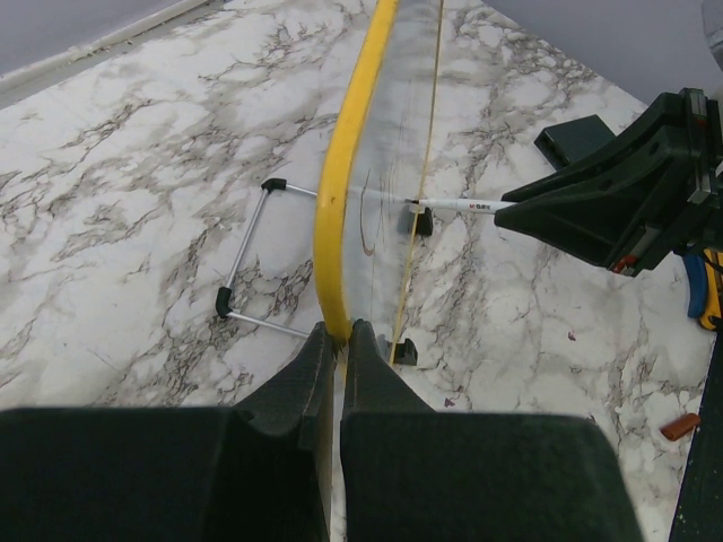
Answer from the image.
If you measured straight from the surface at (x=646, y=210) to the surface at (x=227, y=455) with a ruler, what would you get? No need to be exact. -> ~28 cm
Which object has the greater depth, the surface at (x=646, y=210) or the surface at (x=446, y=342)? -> The surface at (x=446, y=342).
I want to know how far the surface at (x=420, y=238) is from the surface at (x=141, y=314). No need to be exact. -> ~26 cm
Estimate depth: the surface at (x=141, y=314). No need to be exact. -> It's 35 cm away.
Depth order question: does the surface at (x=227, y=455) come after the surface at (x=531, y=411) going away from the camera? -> no
